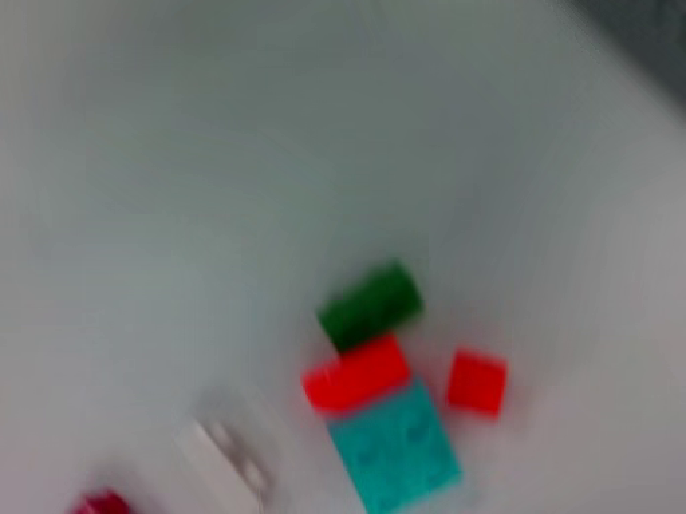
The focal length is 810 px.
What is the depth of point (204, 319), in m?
0.28
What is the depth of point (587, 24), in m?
0.26
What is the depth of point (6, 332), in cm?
28.5
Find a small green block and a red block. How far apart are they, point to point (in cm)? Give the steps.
Small green block: at (383, 300), depth ≈ 26.5 cm
Red block: at (478, 376), depth ≈ 25.7 cm
Gap across the image ≈ 3.6 cm
Depth gap = 26.5 - 25.7 = 0.8 cm
Total distance = √(gap across the image² + depth gap²) = √(3.6² + 0.8²) = 3.7 cm
